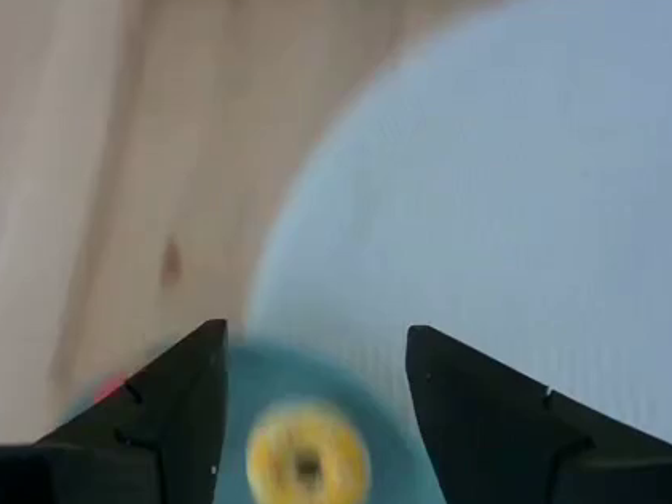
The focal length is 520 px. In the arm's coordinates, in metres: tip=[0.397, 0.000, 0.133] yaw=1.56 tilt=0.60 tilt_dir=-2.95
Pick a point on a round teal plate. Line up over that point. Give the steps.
Round teal plate: at (275, 375)
Spot straight below the gripper: (338, 361)
Error right in the picture ≈ -0.028 m
Error up in the picture ≈ -0.005 m
Picture right, in the arm's axes = (cos(yaw), sin(yaw)) = (cos(1.56), sin(1.56)) = (0.011, 1.000)
Picture up, in the arm's axes = (-sin(yaw), cos(yaw)) = (-1.000, 0.011)
Move = error right * picture right + error up * picture up = -0.028 * (0.011, 1.000) + (-0.005) * (-1.000, 0.011) = (0.005, -0.028) m
Target = tip + move = (0.397, 0.000) + (0.005, -0.028) = (0.402, -0.028) m
Length of the move = sqrt(0.005^2 + (-0.028)^2) = 0.028 m
Lined up already (within 0.02 m)? 0.028 >= 0.02, so no
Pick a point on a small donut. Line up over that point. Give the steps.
Small donut: at (307, 460)
Spot straight below the gripper: (338, 361)
Error right in the picture ≈ -0.014 m
Error up in the picture ≈ -0.039 m
Picture right, in the arm's axes = (cos(yaw), sin(yaw)) = (cos(1.56), sin(1.56)) = (0.011, 1.000)
Picture up, in the arm's axes = (-sin(yaw), cos(yaw)) = (-1.000, 0.011)
Move = error right * picture right + error up * picture up = -0.014 * (0.011, 1.000) + (-0.039) * (-1.000, 0.011) = (0.039, -0.014) m
Target = tip + move = (0.397, 0.000) + (0.039, -0.014) = (0.436, -0.014) m
Length of the move = sqrt(0.039^2 + (-0.014)^2) = 0.041 m
Lined up already (within 0.02 m)? 0.041 >= 0.02, so no
